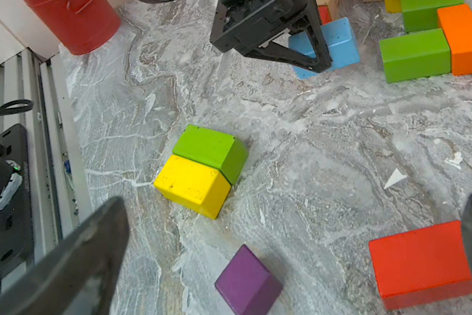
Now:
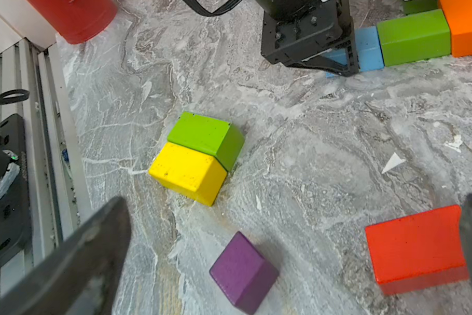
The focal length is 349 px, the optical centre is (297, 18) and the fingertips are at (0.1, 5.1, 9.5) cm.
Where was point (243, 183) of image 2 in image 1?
[246, 197]
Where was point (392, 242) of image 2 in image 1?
[394, 256]
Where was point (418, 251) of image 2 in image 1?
[420, 266]
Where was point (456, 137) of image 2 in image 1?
[456, 154]
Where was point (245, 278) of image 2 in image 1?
[250, 291]
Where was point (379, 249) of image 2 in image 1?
[382, 264]
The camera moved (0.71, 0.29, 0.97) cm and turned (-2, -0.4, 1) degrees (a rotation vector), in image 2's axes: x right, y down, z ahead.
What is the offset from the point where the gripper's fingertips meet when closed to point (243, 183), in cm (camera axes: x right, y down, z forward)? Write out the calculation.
In image 1: (246, 197)
Lens distortion: small
Without the rotation = (246, 197) rotated by (2, 0.4, -1) degrees = (252, 183)
Parallax in x = 252 - 243 = 9 px, too small to triangulate
Depth by eye ≈ 29.5 cm
Right of the camera ≈ -4.6 cm
Down from the camera ≈ 13.1 cm
From the fingertips = (right, down, depth) - fingertips = (-4.6, 13.1, 29.5) - (0.1, 5.1, 9.5) = (-4.7, 8.0, 20.0) cm
Is that point where the fingertips would close? no
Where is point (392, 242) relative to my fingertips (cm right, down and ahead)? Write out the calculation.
In image 1: (394, 256)
Lens distortion: small
Without the rotation = (394, 256) rotated by (2, 0.4, -1) degrees = (398, 237)
Parallax in x = 398 - 392 = 6 px, too small to triangulate
Depth by eye ≈ 20.8 cm
Right of the camera ≈ 5.7 cm
Down from the camera ≈ 12.5 cm
From the fingertips = (right, down, depth) - fingertips = (5.7, 12.5, 20.8) - (0.1, 5.1, 9.5) = (5.6, 7.4, 11.3) cm
Is that point where the fingertips would close? no
